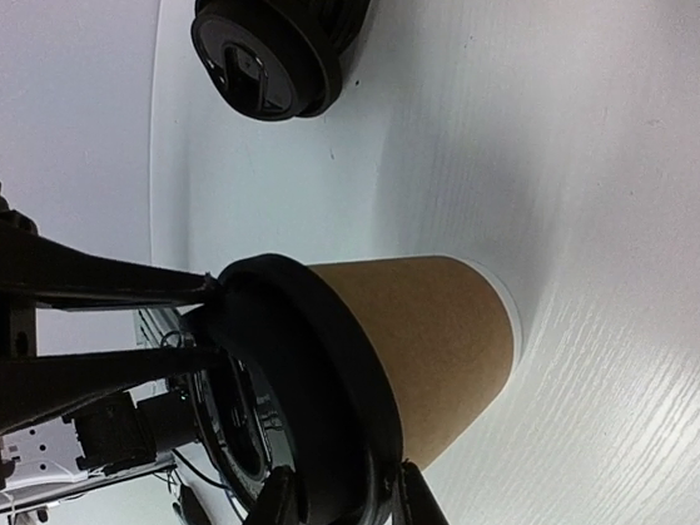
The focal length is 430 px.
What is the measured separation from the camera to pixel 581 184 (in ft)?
0.41

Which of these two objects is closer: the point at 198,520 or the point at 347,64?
the point at 347,64

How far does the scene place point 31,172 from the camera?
0.40m

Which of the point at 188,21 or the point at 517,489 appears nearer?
the point at 517,489

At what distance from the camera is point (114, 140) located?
0.45m

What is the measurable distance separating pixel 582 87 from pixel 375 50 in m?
0.10

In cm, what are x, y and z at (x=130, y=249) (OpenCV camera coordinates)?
(-29.2, -1.7, 52.4)

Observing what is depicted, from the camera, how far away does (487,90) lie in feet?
0.48

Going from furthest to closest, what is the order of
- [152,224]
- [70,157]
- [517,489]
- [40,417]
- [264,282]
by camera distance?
1. [152,224]
2. [70,157]
3. [517,489]
4. [264,282]
5. [40,417]

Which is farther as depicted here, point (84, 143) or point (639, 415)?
point (84, 143)

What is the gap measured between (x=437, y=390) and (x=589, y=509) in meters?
0.10

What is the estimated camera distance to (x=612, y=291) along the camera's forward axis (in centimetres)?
12.4

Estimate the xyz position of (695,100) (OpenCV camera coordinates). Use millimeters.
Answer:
(101, -47, 91)

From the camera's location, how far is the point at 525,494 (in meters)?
0.16

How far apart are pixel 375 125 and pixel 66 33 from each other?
415 millimetres

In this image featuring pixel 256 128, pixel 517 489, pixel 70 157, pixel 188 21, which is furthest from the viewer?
pixel 70 157

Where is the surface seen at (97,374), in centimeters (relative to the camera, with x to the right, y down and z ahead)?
(-5.7, 2.5, 8.3)

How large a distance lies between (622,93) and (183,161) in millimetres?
383

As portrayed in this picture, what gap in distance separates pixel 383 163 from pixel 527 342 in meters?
0.10

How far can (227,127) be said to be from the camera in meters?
0.31

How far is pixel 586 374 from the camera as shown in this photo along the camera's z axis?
134 mm

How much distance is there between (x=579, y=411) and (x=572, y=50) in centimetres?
12.7

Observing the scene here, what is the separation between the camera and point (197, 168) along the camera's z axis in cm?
36.9
